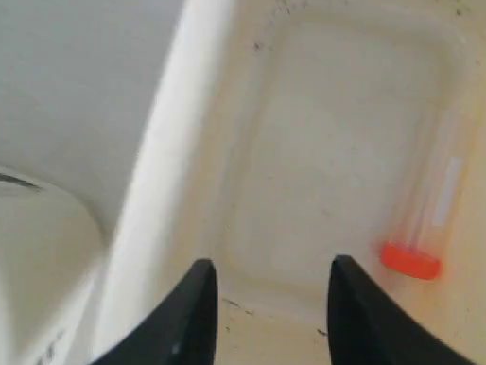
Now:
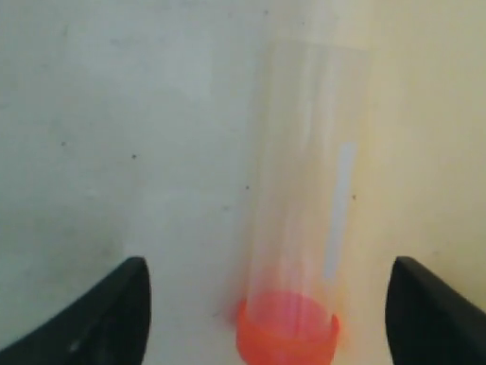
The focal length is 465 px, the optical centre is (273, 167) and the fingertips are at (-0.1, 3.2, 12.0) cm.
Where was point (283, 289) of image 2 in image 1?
[410, 228]
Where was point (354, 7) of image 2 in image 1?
[473, 97]
